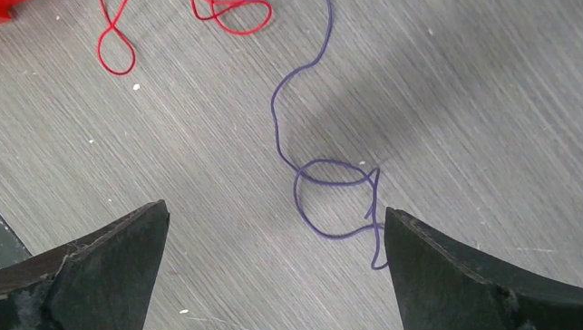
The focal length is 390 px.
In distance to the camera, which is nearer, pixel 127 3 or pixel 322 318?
pixel 127 3

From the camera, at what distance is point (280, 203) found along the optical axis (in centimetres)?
28.6

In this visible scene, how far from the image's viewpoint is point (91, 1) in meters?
0.28

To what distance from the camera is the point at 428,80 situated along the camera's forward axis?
0.810ft

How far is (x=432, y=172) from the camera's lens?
25.9 centimetres

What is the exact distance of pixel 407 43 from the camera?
0.24 m

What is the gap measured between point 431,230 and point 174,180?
225 mm

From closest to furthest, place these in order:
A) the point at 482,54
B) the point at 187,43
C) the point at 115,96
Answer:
1. the point at 482,54
2. the point at 187,43
3. the point at 115,96

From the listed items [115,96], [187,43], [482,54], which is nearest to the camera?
[482,54]

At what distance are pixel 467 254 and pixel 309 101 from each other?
182mm

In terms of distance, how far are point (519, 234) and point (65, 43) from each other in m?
0.35

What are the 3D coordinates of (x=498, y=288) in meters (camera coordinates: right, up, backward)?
(0.039, -0.024, -0.075)

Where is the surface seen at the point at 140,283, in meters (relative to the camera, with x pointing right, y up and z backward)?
(-0.048, -0.037, -0.121)

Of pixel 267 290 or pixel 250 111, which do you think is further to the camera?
pixel 267 290

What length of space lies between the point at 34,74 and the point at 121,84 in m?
0.08

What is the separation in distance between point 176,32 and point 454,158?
0.679 feet

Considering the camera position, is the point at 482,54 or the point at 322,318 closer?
the point at 482,54

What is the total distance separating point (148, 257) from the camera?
0.421 ft

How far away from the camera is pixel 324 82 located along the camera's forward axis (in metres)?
0.26

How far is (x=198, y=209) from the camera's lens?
30.1 centimetres

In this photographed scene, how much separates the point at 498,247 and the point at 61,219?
0.34 meters

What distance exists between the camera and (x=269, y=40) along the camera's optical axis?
26.2 cm

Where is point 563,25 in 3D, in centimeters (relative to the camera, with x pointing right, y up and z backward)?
(15.4, 7.9, -22.5)
